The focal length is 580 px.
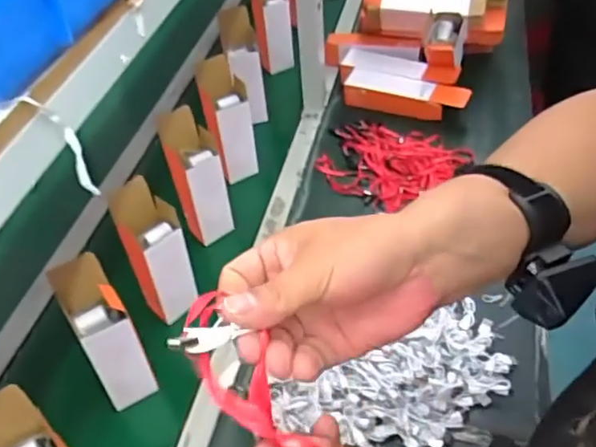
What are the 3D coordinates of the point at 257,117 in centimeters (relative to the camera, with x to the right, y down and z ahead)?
(-8.9, -23.2, 122.0)

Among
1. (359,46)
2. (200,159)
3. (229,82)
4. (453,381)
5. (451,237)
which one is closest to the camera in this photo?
(451,237)

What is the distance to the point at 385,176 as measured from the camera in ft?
3.46

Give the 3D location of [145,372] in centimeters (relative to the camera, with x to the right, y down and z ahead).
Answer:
(-20.5, 19.4, 77.6)

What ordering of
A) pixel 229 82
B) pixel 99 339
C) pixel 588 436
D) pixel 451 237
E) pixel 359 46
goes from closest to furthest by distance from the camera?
pixel 451 237
pixel 588 436
pixel 99 339
pixel 229 82
pixel 359 46

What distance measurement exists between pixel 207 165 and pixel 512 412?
53.6cm

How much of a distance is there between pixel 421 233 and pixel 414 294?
35 mm

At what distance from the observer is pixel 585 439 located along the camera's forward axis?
15.35 inches

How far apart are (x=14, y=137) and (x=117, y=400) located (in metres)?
0.50

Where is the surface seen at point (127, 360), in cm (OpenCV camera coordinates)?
(-21.9, 17.0, 73.7)

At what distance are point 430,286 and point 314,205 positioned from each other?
0.78 metres

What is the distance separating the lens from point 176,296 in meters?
0.86

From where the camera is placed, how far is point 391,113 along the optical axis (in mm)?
1187

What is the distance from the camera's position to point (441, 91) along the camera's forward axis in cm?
111.9

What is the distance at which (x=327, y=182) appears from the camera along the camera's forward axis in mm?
1085

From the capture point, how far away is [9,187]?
1.257 feet

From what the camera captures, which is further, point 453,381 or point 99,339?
point 453,381

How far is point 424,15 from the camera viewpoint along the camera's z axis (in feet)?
3.74

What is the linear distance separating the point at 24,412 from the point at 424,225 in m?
0.48

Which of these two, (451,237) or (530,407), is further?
(530,407)

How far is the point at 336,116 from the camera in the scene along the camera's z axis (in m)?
1.18

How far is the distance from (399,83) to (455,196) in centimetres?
83.4

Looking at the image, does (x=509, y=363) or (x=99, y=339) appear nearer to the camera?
(x=99, y=339)
